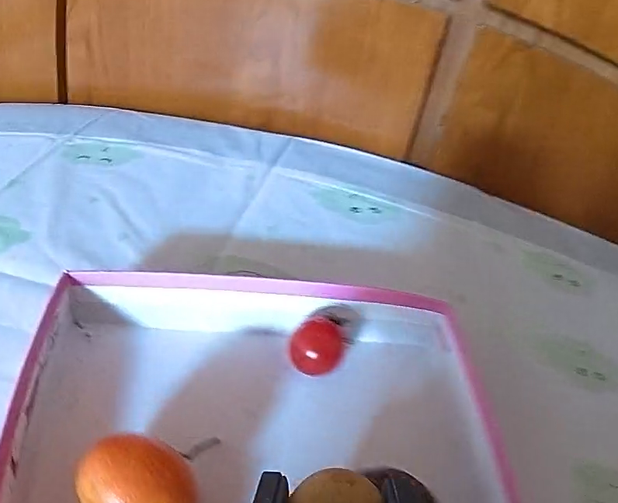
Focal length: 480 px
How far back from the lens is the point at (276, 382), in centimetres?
20.5 centimetres
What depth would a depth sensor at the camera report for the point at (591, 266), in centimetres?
36.2 centimetres
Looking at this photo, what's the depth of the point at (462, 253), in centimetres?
32.5 centimetres
